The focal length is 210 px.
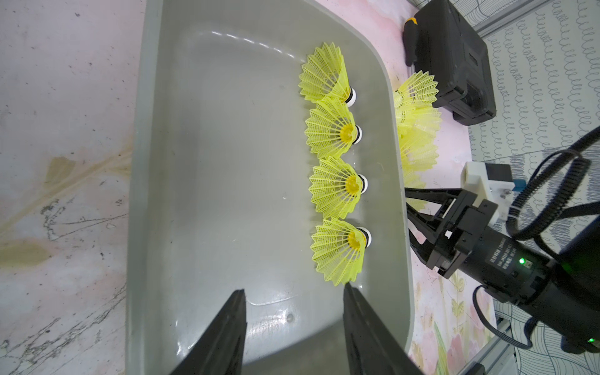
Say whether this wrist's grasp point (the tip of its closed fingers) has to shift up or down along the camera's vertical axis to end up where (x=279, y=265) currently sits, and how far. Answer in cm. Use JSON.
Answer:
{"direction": "down", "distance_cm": 3.0}

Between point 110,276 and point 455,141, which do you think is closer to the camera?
point 110,276

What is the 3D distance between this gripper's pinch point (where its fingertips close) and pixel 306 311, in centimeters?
15.6

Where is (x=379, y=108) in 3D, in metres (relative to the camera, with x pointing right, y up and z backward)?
(0.108, 0.089, -0.269)

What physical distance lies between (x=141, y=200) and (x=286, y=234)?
140 mm

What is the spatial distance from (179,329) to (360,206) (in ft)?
0.753

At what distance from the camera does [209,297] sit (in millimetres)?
180

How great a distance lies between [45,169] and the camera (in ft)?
0.460

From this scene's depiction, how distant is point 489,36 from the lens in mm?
583

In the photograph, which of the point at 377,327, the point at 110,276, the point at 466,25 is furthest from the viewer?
the point at 466,25

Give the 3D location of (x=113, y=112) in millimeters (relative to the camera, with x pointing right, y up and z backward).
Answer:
(-141, 51, -163)

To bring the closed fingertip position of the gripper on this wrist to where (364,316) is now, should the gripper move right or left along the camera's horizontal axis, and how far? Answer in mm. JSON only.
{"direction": "right", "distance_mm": 25}

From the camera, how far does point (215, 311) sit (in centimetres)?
18.1

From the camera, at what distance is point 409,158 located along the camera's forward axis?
32.3 centimetres

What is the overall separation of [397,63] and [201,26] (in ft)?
1.179

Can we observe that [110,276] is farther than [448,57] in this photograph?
No

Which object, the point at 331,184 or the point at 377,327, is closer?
the point at 377,327

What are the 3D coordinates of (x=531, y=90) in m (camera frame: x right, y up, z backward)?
(0.578, 0.212, -0.515)

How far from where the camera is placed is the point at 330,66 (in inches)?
9.63

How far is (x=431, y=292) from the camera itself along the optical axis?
0.367 metres

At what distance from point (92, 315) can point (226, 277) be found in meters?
0.089

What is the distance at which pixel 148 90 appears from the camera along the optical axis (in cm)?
12.4

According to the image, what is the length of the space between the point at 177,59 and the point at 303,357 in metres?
0.291

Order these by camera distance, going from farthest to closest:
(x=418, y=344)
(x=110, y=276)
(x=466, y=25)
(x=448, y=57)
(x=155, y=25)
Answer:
1. (x=466, y=25)
2. (x=448, y=57)
3. (x=418, y=344)
4. (x=110, y=276)
5. (x=155, y=25)

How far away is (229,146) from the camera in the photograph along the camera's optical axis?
20.5cm

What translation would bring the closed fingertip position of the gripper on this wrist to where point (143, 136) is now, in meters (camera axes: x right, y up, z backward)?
(-0.086, 0.075, -0.024)

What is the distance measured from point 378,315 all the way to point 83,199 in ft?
0.997
